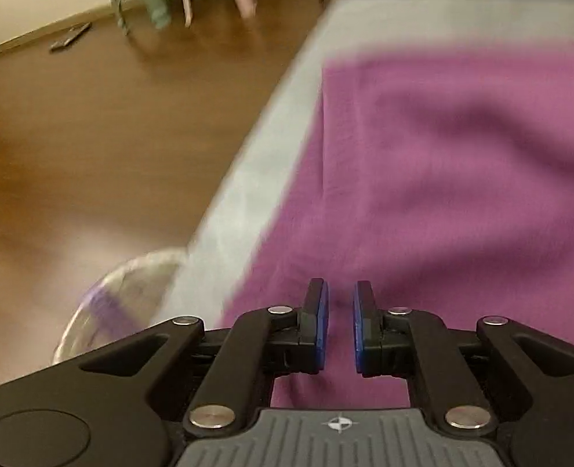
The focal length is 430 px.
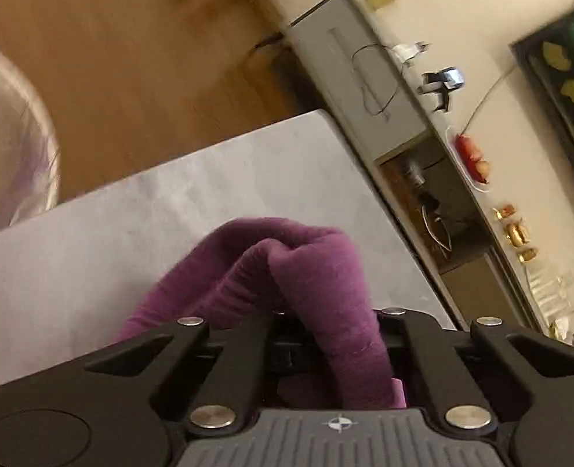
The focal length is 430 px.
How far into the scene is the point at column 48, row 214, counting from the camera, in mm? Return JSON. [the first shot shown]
{"result_mm": 1234}
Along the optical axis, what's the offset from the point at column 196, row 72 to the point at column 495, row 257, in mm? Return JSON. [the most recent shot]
{"result_mm": 259}
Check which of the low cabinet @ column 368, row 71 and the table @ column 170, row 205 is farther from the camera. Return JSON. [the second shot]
{"result": "low cabinet"}
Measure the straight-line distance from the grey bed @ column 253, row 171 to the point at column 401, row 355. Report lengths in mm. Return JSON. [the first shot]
{"result_mm": 237}
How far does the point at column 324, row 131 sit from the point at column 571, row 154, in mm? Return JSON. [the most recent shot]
{"result_mm": 1466}
